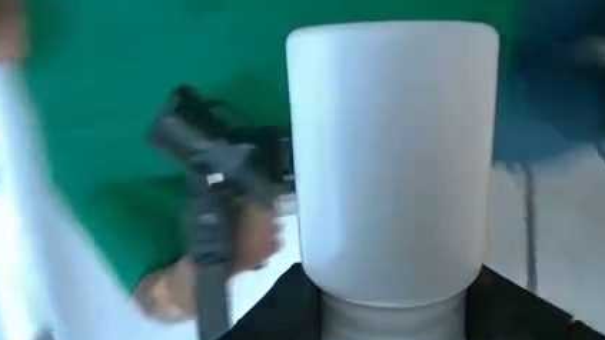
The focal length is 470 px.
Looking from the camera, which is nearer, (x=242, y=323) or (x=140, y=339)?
(x=242, y=323)

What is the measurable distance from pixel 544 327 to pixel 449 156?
31 mm

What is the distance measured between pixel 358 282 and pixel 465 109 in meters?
0.035

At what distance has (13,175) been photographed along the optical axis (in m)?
1.400

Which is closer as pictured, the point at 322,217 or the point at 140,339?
the point at 322,217

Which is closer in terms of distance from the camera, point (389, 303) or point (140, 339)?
point (389, 303)

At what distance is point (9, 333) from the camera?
4.874 feet

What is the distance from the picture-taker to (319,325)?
0.090 meters

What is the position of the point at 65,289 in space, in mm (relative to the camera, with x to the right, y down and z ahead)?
(-698, 356, 1437)

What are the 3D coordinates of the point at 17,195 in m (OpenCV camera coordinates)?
(-0.802, 0.074, 1.411)

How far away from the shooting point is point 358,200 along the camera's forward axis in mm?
79

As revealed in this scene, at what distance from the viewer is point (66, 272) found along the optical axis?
142.9 centimetres

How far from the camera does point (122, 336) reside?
1.439m

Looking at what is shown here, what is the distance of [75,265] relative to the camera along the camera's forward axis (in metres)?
1.420

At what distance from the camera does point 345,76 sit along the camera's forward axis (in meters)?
0.076

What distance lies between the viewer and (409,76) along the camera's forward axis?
7.3 cm

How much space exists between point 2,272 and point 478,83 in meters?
1.686

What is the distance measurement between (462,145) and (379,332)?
0.038m

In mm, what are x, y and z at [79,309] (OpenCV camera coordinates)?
(-661, 419, 1441)
